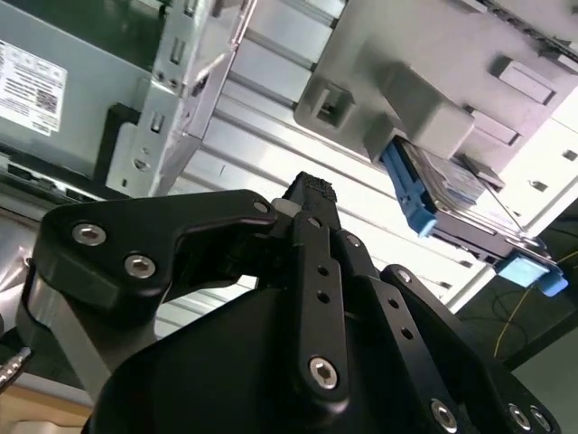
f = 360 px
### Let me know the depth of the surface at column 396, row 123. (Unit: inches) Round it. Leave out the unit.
13

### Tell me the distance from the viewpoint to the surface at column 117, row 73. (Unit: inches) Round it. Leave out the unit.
7

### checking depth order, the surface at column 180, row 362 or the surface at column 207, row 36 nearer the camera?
surface at column 180, row 362

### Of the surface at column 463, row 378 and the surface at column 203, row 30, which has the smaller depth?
surface at column 463, row 378

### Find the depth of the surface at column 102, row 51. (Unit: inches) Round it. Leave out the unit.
7

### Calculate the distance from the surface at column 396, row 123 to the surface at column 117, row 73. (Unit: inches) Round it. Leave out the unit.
9

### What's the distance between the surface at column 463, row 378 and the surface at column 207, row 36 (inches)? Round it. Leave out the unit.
7

